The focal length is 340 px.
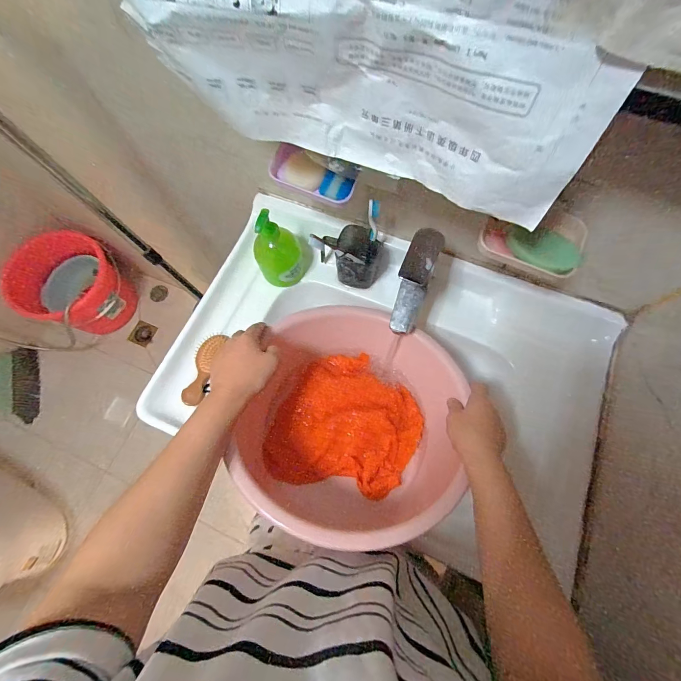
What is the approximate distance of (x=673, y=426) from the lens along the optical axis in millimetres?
407

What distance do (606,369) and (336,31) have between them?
0.590 m

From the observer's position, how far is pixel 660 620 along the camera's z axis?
33.6 cm

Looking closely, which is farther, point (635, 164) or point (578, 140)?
point (635, 164)

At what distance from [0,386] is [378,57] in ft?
5.654

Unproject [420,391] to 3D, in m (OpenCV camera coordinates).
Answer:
(0.135, 0.086, 0.567)

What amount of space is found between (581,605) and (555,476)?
0.158 metres

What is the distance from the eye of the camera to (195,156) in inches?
33.59

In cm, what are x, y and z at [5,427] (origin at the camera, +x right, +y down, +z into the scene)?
(-128.3, 33.5, 129.1)

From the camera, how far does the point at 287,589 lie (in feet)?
1.014

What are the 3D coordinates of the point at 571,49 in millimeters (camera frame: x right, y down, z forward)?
(146, -185, 214)

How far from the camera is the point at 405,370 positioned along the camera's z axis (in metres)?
0.578

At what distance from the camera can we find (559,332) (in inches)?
22.73

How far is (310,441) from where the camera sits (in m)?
0.535

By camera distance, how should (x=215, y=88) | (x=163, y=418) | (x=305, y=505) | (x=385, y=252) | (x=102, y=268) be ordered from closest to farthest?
(x=215, y=88) < (x=305, y=505) < (x=163, y=418) < (x=385, y=252) < (x=102, y=268)

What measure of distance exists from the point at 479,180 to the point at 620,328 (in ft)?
1.446

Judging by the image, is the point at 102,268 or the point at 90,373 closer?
the point at 102,268

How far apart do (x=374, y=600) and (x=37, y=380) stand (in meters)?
1.609

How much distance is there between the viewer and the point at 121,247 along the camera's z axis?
1347mm

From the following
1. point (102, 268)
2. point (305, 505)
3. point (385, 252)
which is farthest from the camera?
point (102, 268)

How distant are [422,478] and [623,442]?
27.8cm

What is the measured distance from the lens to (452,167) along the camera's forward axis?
304 mm
